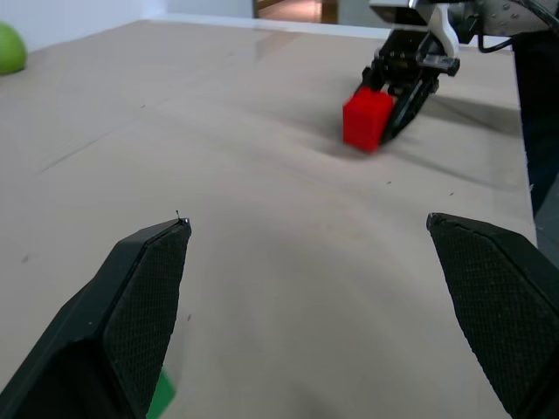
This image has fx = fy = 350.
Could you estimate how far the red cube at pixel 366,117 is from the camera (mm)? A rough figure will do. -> About 287 mm
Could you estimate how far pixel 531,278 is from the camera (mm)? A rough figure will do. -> About 64 mm
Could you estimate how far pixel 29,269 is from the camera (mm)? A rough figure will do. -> About 221 mm
